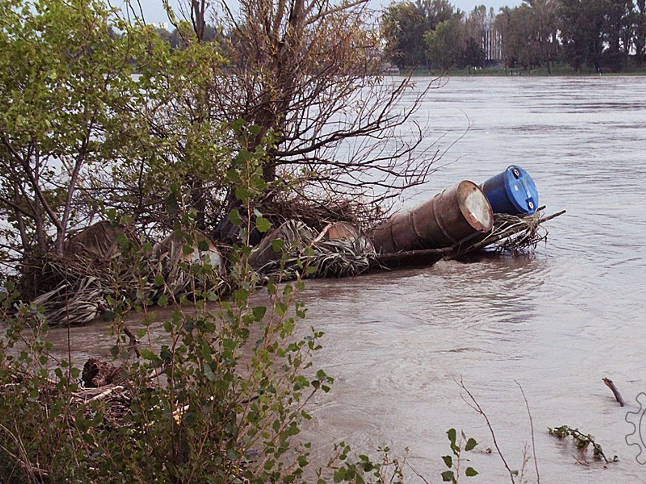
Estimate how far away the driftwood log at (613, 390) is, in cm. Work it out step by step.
Edge pixels: (604, 377), (624, 406)
Physical size ~ 22.6 cm
Size in pixels = sqrt((624 - 604)**2 + (406 - 377)**2) = 35 px
Focal length ~ 980 px
Depth = focal length * physical size / size in pixels = 980 * 22.6 / 35 = 632.8 cm
